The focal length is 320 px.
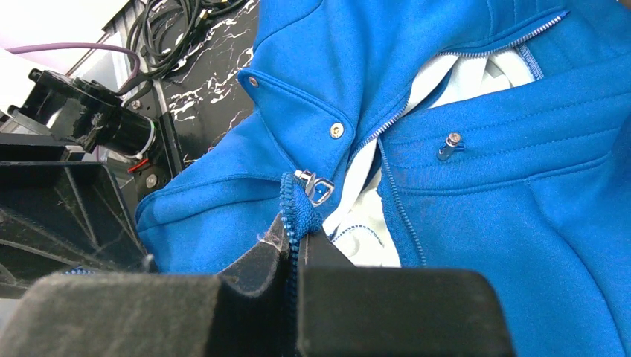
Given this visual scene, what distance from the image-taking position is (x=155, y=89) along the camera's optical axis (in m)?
0.519

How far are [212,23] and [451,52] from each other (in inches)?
15.13

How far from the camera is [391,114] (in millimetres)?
255

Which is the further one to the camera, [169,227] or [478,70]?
[478,70]

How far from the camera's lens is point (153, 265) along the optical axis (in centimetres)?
19.0

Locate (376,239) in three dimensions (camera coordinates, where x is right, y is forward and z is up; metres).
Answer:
(0.046, 0.249, -0.045)

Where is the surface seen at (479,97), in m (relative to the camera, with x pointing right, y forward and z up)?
(0.121, 0.237, 0.062)

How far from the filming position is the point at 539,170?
218 mm

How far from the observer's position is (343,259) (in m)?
0.089

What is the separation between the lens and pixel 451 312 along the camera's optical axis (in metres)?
0.031

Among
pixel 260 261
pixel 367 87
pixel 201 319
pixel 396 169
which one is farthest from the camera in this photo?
pixel 367 87

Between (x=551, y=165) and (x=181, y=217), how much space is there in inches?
9.96

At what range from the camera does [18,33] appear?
0.589m

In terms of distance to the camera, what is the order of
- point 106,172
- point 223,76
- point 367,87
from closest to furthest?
1. point 106,172
2. point 367,87
3. point 223,76

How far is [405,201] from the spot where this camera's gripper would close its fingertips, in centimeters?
12.6

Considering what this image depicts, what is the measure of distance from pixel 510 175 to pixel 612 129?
0.066 metres

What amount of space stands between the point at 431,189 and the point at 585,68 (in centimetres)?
12.5

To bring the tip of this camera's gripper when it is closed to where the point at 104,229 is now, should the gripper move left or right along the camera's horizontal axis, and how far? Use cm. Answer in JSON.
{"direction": "left", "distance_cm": 11.2}

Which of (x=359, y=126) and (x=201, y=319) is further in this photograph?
(x=359, y=126)

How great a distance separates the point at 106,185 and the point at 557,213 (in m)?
0.286

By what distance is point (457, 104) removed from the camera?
0.242 metres

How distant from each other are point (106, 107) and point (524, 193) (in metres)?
0.441

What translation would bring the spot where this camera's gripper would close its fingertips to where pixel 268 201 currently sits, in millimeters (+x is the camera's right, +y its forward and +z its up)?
(-29, 97, 2)

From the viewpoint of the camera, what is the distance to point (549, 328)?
0.609 ft

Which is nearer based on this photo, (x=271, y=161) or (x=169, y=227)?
(x=169, y=227)

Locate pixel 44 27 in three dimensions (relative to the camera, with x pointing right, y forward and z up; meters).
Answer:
(-0.508, 0.597, 0.288)

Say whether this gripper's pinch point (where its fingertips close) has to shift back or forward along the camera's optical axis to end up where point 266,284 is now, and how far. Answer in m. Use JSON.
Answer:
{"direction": "back", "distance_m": 0.084}
